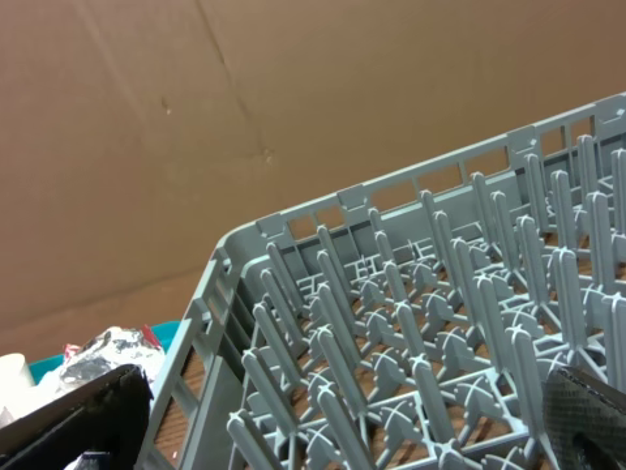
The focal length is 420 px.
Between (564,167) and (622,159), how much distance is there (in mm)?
105

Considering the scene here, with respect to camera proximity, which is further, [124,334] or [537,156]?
[124,334]

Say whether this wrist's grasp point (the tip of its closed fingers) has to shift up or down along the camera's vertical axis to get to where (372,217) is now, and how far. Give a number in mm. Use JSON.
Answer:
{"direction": "up", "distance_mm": 53}

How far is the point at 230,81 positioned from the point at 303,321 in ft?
1.079

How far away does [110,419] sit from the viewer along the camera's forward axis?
0.274 feet

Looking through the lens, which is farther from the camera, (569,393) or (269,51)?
(269,51)

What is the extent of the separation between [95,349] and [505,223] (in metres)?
0.426

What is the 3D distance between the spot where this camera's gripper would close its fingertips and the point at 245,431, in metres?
0.157

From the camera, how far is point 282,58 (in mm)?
542

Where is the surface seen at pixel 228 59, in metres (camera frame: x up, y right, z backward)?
(0.225, -0.106, -0.549)

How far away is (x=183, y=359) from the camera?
304mm

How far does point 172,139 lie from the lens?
1.973 ft

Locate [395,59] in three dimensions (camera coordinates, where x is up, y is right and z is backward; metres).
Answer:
(0.222, 0.106, -0.528)

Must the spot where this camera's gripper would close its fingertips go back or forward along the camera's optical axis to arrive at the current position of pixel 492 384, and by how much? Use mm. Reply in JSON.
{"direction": "forward", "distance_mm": 176}

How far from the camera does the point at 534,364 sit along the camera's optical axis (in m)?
0.215

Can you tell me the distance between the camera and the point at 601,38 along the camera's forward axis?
49.3 cm

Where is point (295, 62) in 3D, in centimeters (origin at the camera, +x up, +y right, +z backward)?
(22.1, -2.1, -54.2)

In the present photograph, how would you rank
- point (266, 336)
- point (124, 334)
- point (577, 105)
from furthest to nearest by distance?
point (577, 105), point (124, 334), point (266, 336)

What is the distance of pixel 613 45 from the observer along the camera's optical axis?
0.494 meters

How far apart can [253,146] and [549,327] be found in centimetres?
43.2

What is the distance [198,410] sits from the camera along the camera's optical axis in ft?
0.967

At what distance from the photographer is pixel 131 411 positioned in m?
0.092

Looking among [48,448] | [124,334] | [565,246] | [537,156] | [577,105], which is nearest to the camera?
[48,448]

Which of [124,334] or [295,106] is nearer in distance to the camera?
[124,334]

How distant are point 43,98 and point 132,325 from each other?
0.375m

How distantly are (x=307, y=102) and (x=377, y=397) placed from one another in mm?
394

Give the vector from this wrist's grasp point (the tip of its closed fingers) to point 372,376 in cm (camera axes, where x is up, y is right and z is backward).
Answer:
(-7.7, 4.0, -23.6)
